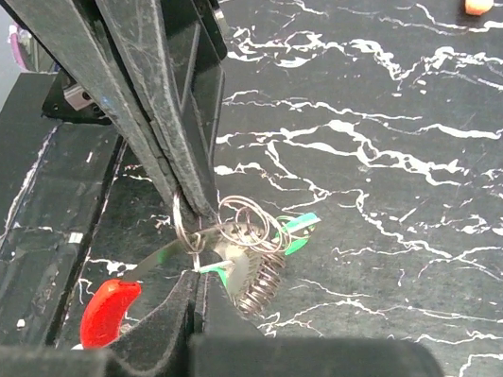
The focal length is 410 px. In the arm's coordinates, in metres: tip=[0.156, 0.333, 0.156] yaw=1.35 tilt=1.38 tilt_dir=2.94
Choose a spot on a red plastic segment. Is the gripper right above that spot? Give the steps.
Red plastic segment: pixel (115, 295)
Where the gripper would land: (221, 360)
Gap right in the picture ≈ -0.032 m
Gap up in the picture ≈ -0.002 m
Picture right, in the arm's axes = (cos(yaw), sin(yaw)) = (cos(1.35), sin(1.35)) = (0.219, 0.976)
Picture up, in the arm's axes = (-sin(yaw), cos(yaw)) = (-0.976, 0.219)
Move = gap right × picture right + gap up × picture up = -0.032 × (0.219, 0.976) + (-0.002) × (-0.976, 0.219) = (-0.005, -0.032) m
New position = tip + move = (0.156, 0.333) + (-0.005, -0.032) = (0.151, 0.301) m
Distance to move = √((-0.005)² + (-0.032)²) = 0.032 m
Lined up (within 0.02 m)? 0.032 ≥ 0.02, so no
